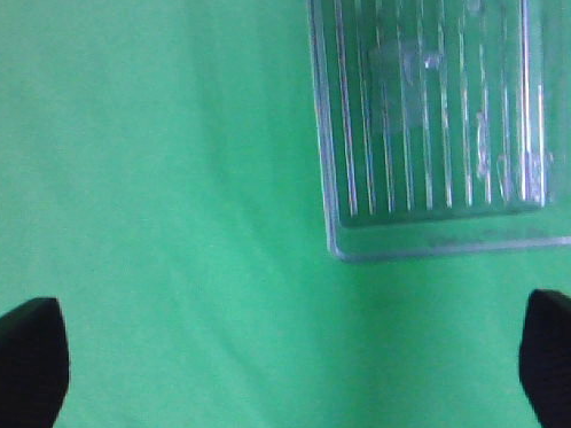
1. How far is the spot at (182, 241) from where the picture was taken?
~33.2 centimeters
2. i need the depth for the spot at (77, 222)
~33.1 centimeters
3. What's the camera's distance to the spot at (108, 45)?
~30.9 centimeters
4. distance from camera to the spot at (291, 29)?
~30.6 centimeters
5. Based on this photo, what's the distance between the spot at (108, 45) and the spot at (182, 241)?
~11.7 centimeters
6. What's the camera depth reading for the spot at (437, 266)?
~33.3 centimeters
